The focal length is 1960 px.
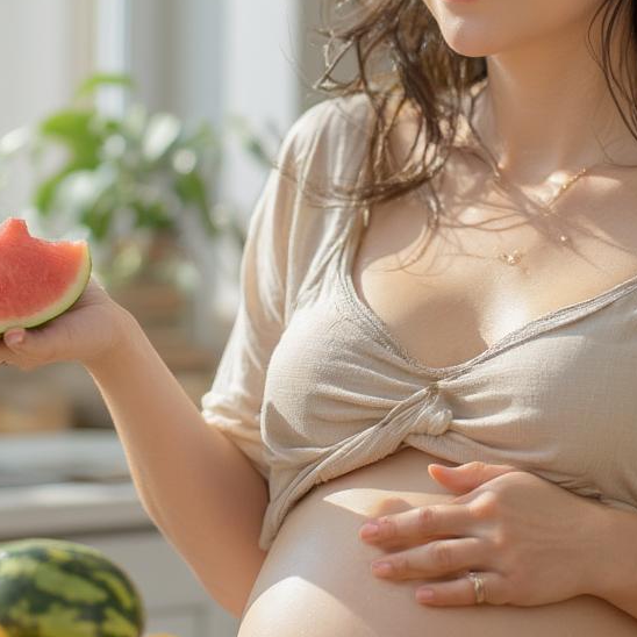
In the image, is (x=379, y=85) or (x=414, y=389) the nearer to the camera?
(x=414, y=389)

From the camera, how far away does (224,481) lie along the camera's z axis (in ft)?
6.18

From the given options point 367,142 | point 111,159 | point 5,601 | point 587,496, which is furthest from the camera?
point 111,159

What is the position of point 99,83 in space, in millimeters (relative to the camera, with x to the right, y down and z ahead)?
(-387, -415, 3462)

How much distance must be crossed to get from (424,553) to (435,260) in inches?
13.3

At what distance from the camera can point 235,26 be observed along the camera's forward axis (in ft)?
11.5

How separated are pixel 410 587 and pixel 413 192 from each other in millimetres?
457

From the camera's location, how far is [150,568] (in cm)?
291

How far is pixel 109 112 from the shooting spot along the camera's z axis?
12.2ft

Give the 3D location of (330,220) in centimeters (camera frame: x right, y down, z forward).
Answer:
(1, -10, 192)

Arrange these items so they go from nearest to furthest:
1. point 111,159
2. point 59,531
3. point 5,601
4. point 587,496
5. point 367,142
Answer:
point 5,601, point 587,496, point 367,142, point 59,531, point 111,159

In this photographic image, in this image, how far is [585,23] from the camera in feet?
6.06

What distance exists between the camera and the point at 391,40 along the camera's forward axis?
202 centimetres

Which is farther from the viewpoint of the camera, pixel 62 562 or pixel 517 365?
pixel 517 365

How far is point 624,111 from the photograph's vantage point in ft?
6.08

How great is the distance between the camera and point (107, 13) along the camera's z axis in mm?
3710

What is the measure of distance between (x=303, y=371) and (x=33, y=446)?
150 centimetres

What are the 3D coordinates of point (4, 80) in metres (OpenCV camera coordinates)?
(-0.58, -0.44, 3.65)

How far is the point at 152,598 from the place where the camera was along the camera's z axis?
114 inches

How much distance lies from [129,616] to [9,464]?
79.8 inches

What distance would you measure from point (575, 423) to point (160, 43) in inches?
86.1

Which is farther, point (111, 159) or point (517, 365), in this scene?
point (111, 159)

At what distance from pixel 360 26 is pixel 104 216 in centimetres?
146
